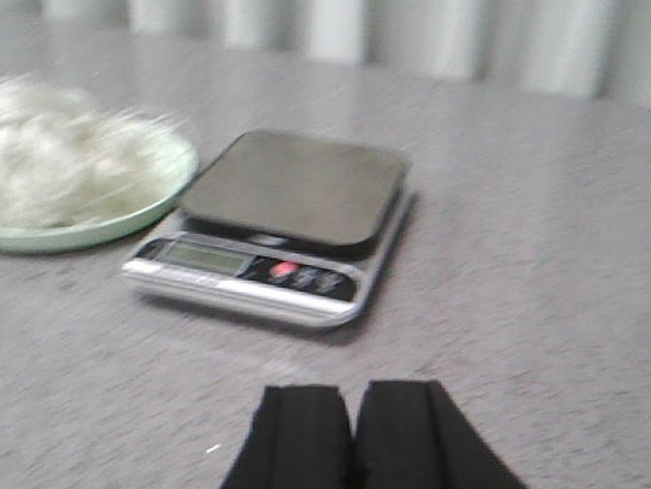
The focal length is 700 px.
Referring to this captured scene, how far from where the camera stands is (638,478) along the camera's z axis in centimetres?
32.9

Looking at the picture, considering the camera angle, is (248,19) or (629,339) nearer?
(629,339)

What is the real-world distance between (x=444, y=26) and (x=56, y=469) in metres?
0.635

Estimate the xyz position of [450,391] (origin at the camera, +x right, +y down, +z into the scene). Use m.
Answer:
(0.067, 0.079, 0.372)

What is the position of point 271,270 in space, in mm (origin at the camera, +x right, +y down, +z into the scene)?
(-33, 15, 421)

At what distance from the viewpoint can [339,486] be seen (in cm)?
8.3

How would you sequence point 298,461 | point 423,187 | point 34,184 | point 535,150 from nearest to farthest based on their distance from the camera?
point 298,461 → point 34,184 → point 423,187 → point 535,150

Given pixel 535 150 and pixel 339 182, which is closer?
pixel 339 182

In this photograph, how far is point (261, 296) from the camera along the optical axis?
1.318 feet

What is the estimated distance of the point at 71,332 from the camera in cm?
40.1

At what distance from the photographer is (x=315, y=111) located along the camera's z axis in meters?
0.703

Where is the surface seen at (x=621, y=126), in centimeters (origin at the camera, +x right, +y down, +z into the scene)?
(29.6, -11.8, 69.8)

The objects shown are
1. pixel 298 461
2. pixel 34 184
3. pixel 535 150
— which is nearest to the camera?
pixel 298 461

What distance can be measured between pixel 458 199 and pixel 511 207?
0.041 meters

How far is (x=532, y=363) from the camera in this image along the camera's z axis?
1.294 feet

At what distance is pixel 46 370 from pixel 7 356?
0.026 m

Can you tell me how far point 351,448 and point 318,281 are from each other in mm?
319

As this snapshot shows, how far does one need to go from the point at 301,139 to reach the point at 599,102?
1.249 ft

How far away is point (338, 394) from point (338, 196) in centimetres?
37.6

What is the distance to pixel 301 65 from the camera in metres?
0.811

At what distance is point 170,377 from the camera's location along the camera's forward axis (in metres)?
0.373

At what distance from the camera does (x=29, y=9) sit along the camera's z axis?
0.968 meters

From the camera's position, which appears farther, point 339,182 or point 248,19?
point 248,19
